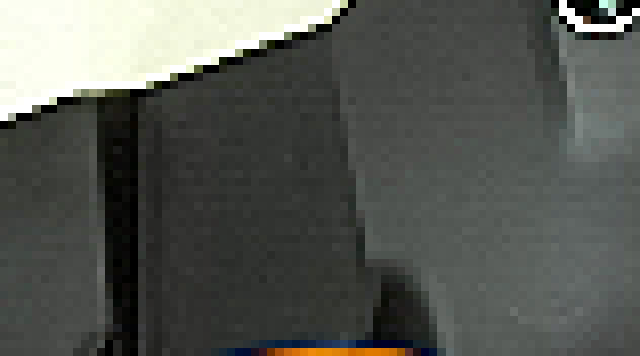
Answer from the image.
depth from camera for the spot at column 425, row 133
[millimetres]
About 446 millimetres
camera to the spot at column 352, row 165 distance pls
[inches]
About 18.3 inches
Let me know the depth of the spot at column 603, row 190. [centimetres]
About 39.6 centimetres
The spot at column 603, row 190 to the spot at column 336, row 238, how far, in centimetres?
About 18.0 centimetres
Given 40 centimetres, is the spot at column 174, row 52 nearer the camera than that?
Nope
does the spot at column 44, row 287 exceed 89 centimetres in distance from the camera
Nope
